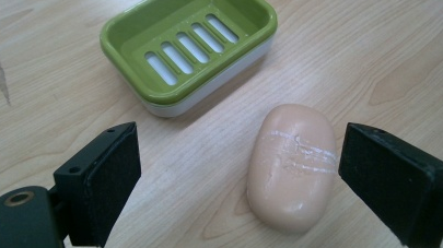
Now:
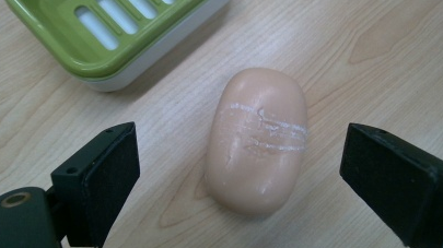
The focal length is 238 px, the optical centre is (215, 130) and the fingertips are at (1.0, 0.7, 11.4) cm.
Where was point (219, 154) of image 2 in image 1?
[261, 172]
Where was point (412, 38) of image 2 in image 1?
[424, 86]
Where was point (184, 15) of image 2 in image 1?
[234, 61]
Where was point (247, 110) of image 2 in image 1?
[286, 137]
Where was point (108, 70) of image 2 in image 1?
[172, 99]
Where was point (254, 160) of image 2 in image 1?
[292, 178]
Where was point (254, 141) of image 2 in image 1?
[291, 162]
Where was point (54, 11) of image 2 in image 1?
[129, 54]
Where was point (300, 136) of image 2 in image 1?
[331, 160]
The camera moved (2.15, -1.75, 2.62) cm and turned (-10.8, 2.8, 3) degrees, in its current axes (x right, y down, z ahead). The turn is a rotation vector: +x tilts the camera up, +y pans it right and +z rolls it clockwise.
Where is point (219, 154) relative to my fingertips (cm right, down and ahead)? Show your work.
In image 1: (261, 172)
Lens distortion: small
Corrected for the turn = (261, 172) rotated by (10.8, -2.8, -3) degrees = (249, 124)
Shift in x = 249 - 219 = 30 px
Pixels from centre = 249 - 215 = 34 px
Depth = (focal length * move right - pixels from centre * move ahead) / shift = (238 * 2.15 - 34 * 2.62) / 30 = (511.7 - 89.08) / 30 = 422.62 / 30 = 14.1 cm
Right of the camera = (x - centre x) * depth / focal length = (219 - 215) * 14.1 / 238 = 0.2 cm
Down from the camera = (y - centre y) * depth / focal length = (154 - 130) * 14.1 / 238 = 1.4 cm
From the fingertips = (right, down, depth) - fingertips = (0.2, 1.4, 14.1) - (1.0, 0.7, 11.4) = (-0.8, 0.7, 2.7) cm
If I closed now, would that point be between the fingertips? no
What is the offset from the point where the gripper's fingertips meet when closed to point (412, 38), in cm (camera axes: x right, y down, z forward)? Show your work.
In image 1: (424, 86)
Lens distortion: small
Corrected for the turn = (424, 86) rotated by (10.8, -2.8, -3) degrees = (412, 29)
Shift in y = 29 - 38 = -9 px, too small to triangulate
Depth by eye ≈ 18.2 cm
Right of the camera = (x - centre x) * depth / focal length = (412 - 215) * 18.2 / 238 = 15.1 cm
Down from the camera = (y - centre y) * depth / focal length = (38 - 130) * 18.2 / 238 = -7.0 cm
From the fingertips = (right, down, depth) - fingertips = (15.1, -7.0, 18.2) - (1.0, 0.7, 11.4) = (14.1, -7.7, 6.8) cm
If I closed now, would that point be between the fingertips? no
